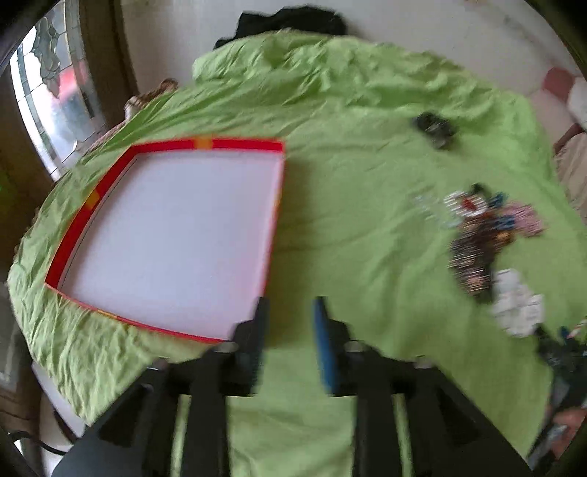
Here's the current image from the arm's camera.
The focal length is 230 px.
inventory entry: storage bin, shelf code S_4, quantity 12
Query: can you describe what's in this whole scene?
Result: a light green patterned sheet is spread over what looks like a bed, with a flat white panel or tray edged in red on the left. a cluster of small mixed items sits on the right, and a dark object lies near the back. the dark fingers of a gripper reach in from the bottom.
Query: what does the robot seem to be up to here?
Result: probably picking up or sorting small items
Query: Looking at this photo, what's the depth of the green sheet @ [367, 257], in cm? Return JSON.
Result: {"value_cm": 21.0}
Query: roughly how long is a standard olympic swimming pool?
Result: it's 50 meters long.
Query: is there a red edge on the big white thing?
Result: yes, there is
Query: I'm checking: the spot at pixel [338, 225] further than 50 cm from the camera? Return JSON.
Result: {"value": false}
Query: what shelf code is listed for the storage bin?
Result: the shelf code is S_4.
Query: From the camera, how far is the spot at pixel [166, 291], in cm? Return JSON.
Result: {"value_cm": 18.1}
